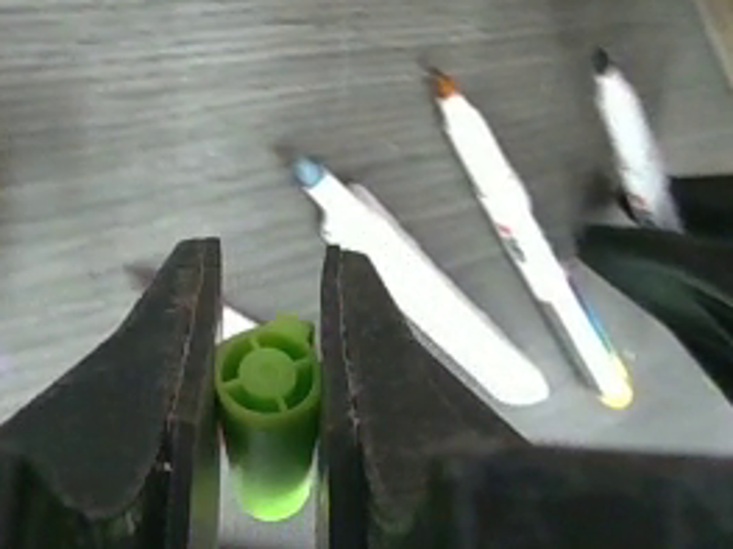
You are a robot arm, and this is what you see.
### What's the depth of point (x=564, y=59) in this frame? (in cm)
25.5 centimetres

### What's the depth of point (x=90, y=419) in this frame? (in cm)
8.7 centimetres

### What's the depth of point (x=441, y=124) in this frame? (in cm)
23.1 centimetres

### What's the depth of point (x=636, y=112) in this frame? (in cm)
25.5 centimetres

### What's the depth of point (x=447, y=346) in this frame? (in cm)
25.0 centimetres

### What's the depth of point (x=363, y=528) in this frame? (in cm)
6.3 centimetres

